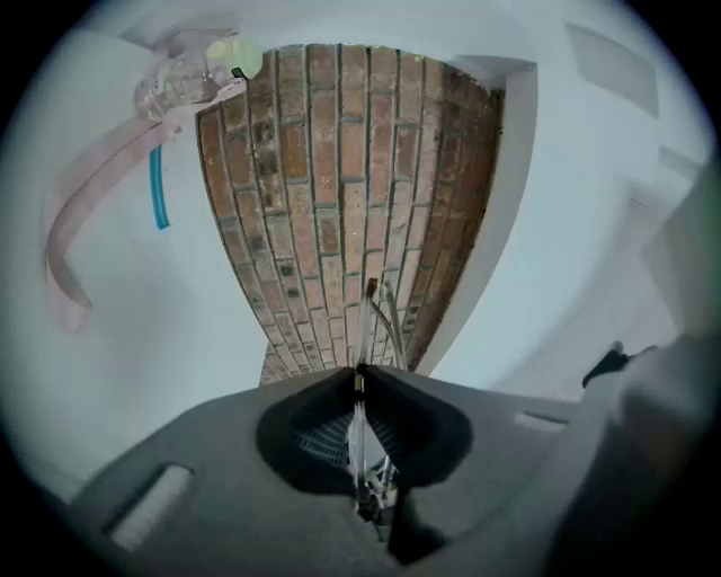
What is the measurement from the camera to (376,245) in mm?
438

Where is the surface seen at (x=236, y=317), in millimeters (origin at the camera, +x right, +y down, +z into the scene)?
(-340, 85, 396)

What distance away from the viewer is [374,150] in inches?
11.88

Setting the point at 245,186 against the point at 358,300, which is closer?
the point at 245,186

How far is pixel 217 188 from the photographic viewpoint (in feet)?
0.90

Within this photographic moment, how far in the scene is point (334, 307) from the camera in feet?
1.78

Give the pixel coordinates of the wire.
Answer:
[366,322]

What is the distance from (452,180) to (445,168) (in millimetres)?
38

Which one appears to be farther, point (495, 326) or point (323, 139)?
point (495, 326)

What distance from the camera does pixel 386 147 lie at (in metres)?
0.30

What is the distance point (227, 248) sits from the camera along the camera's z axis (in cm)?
35.6

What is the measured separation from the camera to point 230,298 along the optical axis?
378 mm

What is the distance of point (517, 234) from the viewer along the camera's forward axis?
0.30 metres

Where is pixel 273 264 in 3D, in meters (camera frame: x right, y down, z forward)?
(-0.229, -0.056, 0.409)

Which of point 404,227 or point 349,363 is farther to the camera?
point 349,363

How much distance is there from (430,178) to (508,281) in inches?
13.88

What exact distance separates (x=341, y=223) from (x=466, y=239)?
0.39 metres

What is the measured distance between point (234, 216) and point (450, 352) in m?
0.81
